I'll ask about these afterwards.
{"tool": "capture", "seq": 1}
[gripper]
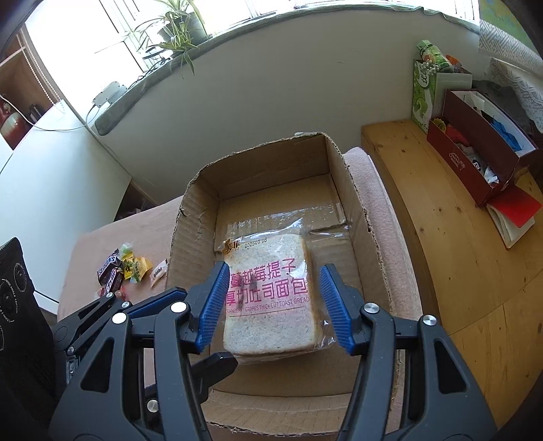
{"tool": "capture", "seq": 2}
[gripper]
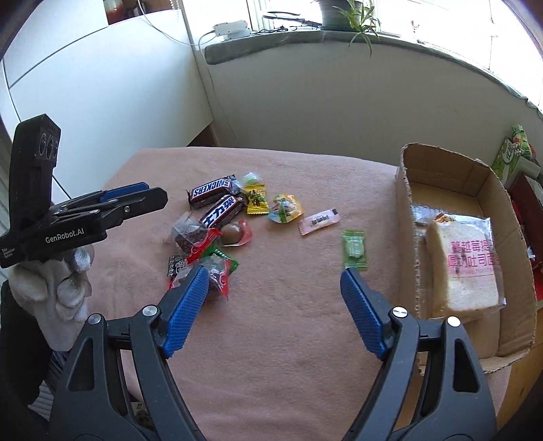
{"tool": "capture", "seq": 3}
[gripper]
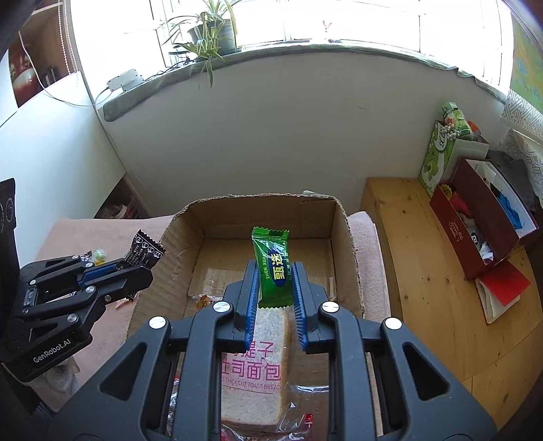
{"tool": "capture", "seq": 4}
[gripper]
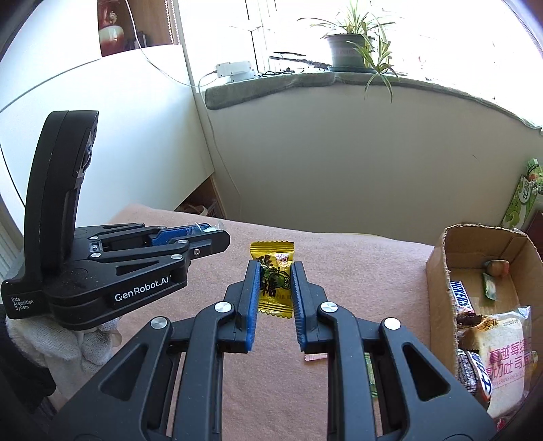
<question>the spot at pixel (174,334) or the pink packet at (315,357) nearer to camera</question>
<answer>spot at pixel (174,334)</answer>
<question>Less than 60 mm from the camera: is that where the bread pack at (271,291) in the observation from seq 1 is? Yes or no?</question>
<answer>No</answer>
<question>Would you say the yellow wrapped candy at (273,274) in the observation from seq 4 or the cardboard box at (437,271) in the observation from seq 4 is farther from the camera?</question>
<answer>cardboard box</answer>
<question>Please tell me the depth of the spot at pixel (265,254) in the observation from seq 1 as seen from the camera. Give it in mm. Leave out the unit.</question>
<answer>169</answer>
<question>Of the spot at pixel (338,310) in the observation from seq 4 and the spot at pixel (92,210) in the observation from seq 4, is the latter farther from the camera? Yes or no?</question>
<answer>Yes</answer>
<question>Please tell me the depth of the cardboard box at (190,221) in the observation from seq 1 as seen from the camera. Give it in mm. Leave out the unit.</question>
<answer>224</answer>
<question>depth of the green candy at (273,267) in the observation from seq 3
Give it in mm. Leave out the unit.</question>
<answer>114</answer>
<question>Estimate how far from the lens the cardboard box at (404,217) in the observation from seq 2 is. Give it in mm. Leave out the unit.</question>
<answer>189</answer>
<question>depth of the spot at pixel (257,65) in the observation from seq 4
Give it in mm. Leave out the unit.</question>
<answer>1068</answer>
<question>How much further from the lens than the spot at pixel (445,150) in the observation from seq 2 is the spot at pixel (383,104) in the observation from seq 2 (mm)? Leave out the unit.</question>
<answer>326</answer>
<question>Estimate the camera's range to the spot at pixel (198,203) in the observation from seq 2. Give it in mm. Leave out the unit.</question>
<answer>281</answer>
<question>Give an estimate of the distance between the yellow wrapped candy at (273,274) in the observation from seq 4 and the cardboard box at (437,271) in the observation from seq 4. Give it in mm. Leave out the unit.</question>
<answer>156</answer>
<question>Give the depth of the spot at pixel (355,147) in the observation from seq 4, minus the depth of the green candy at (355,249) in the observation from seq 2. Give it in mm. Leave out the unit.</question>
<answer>337</answer>
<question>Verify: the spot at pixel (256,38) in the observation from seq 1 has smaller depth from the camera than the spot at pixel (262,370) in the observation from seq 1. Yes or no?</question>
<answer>No</answer>
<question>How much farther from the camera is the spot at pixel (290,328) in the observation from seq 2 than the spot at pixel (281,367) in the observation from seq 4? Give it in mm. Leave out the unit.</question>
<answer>24</answer>
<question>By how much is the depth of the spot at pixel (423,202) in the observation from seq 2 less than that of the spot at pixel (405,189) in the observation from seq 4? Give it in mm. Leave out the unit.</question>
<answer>329</answer>
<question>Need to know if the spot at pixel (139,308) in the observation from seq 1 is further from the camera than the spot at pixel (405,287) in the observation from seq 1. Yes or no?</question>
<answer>No</answer>
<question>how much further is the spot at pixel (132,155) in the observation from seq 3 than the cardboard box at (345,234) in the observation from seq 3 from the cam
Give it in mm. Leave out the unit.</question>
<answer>498</answer>
